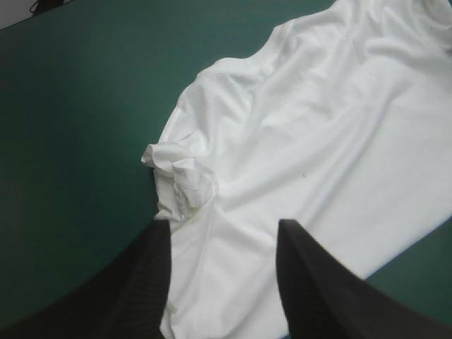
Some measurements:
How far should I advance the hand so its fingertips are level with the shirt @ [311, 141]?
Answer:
31.0cm.
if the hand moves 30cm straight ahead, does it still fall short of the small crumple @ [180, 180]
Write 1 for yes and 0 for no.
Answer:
0
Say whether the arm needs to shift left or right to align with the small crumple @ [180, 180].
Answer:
Left.
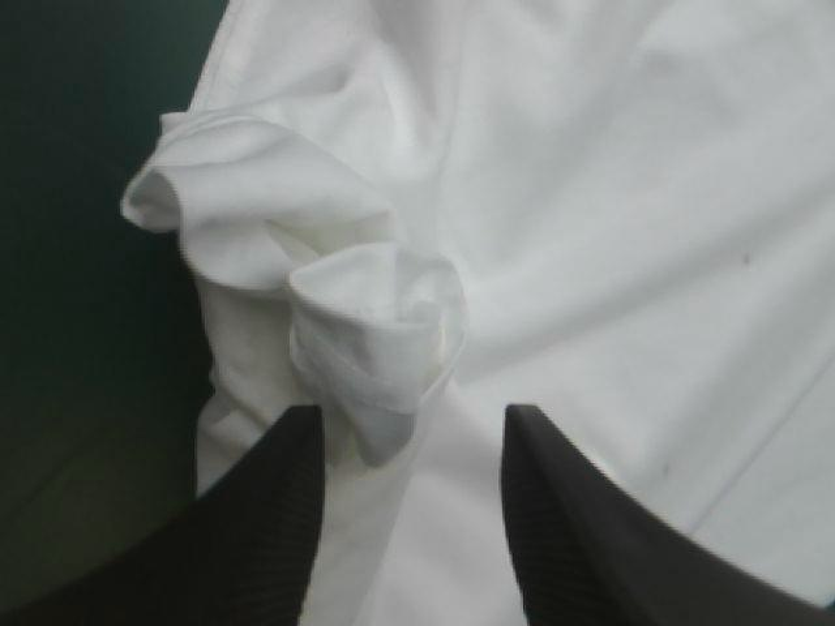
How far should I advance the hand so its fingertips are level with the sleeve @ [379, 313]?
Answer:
1.7cm.
